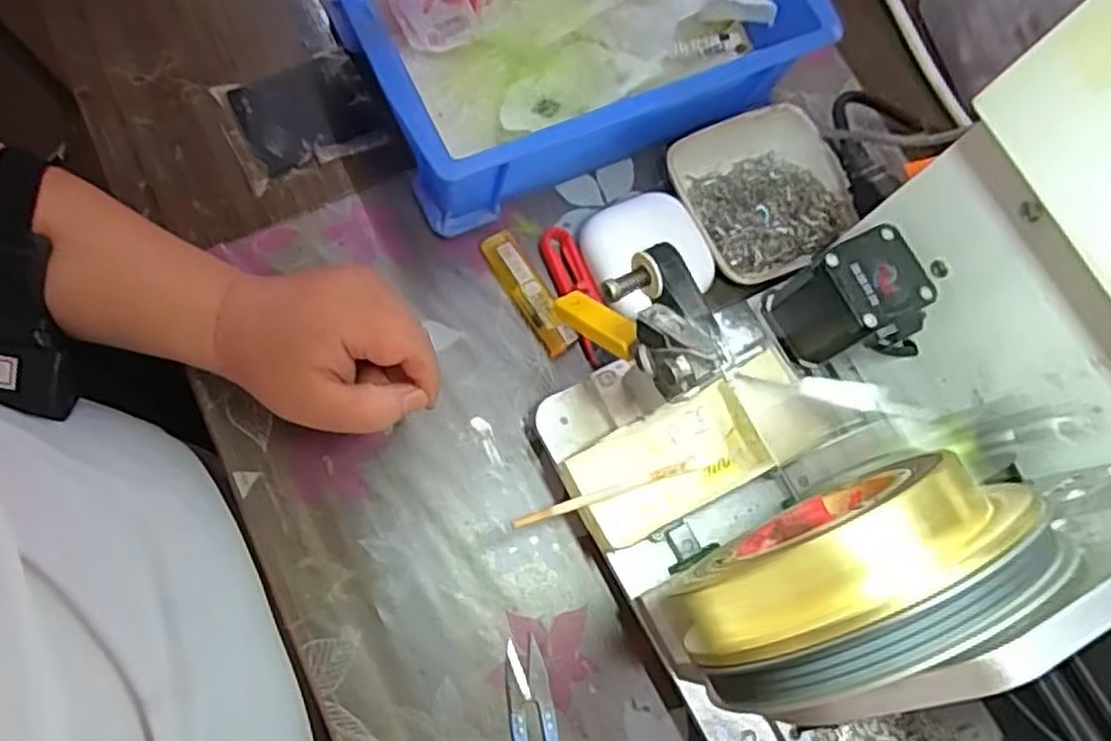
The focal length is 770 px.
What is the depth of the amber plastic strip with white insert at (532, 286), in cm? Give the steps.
Opposite edges: (488, 234), (569, 351)
True span ≈ 8.0 cm
Span in pixels = sqrt((569 - 488)^2 + (351 - 234)^2) = 142 px
Distance from the camera = focal length * true span / span in pixels = 770 * 8.0 / 142 = 43.4 cm
